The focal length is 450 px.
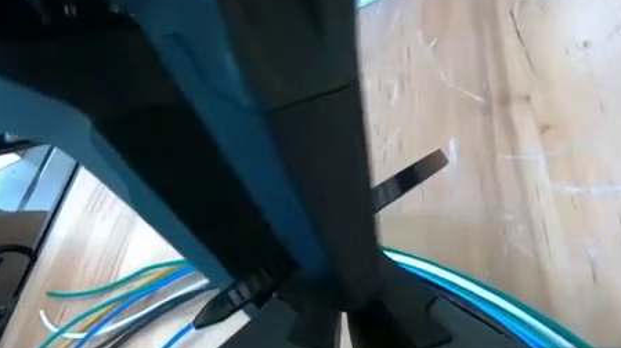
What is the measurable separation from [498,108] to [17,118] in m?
0.166

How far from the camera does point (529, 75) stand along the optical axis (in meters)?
0.183

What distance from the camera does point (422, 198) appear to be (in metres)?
0.178

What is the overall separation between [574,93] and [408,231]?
0.265ft

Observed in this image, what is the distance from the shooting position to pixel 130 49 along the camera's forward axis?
9.2cm

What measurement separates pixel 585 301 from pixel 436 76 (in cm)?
11.8

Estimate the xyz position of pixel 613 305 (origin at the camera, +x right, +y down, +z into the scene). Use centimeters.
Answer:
(8.5, 3.7, 12.5)

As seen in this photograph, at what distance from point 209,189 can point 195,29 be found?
3.4 centimetres

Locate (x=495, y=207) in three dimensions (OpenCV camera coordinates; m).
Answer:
(0.066, 0.012, 0.160)

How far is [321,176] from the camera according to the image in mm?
69

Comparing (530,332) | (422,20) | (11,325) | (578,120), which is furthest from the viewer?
(11,325)

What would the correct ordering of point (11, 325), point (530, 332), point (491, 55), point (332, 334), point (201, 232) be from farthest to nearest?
1. point (11, 325)
2. point (491, 55)
3. point (530, 332)
4. point (201, 232)
5. point (332, 334)

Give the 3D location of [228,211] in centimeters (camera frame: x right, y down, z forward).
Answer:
(-1.6, 0.7, 8.5)

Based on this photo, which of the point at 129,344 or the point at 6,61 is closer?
the point at 6,61

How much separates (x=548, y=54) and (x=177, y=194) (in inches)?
6.60

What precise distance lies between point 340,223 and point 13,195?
7.740ft

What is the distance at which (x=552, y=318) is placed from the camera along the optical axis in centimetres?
13.0

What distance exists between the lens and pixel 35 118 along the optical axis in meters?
0.083

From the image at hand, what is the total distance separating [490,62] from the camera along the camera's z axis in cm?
19.8

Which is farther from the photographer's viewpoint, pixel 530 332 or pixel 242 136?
pixel 530 332

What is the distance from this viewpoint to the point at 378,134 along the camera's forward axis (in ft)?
0.686

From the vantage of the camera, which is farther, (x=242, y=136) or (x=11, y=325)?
(x=11, y=325)

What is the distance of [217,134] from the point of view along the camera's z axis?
0.066 m
